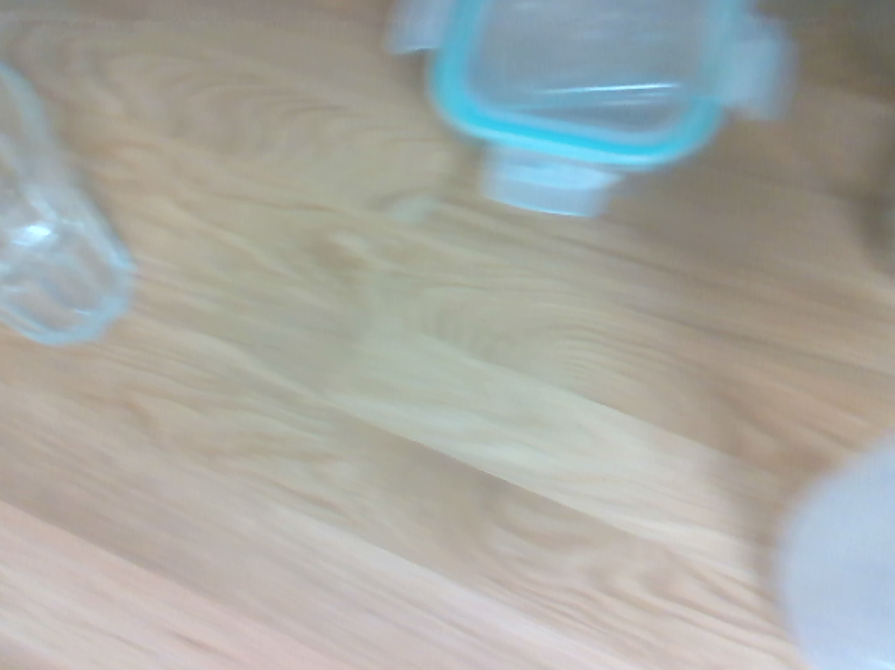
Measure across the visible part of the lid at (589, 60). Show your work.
Actual span: about 13.0 cm
Edges: (440, 51), (725, 70)
Span in the image = sqrt((725 - 440)^2 + (70 - 51)^2) = 286 px
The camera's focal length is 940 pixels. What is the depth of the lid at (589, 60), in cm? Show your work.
Distance = focal length * actual span / span in the image = 940 * 13.0 / 286 = 42.7 cm
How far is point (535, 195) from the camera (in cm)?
41.5
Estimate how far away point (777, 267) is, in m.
0.449
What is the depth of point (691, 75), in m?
0.439
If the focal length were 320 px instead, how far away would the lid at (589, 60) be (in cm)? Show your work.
Distance = focal length * actual span / span in the image = 320 * 13.0 / 286 = 14.5 cm
